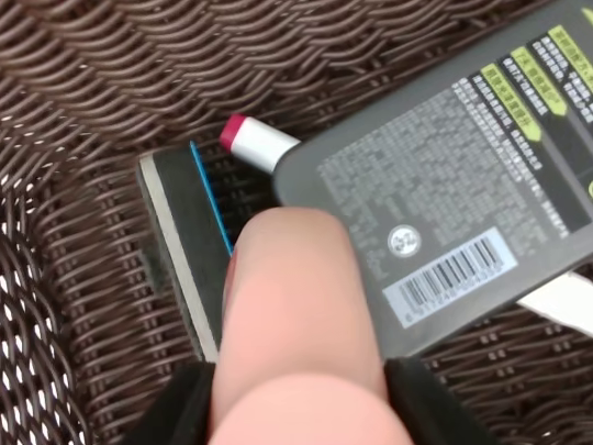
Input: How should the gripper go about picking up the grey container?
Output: Grip it firmly across its narrower side and lift slowly so it doesn't knock the items beside it.
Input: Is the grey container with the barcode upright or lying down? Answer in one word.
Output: Lying
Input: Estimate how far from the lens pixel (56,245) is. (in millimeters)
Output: 238 millimeters, roughly.
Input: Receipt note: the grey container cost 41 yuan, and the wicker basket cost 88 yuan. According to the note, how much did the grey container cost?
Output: The grey container cost 41 yuan.
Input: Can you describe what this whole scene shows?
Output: A few items rest on a dark brown woven wicker surface, including a grey container with printed text and a barcode, a black item with a blue edge, and a white item with a red end. A pinkish gripper finger reaches in from the bottom of the view.
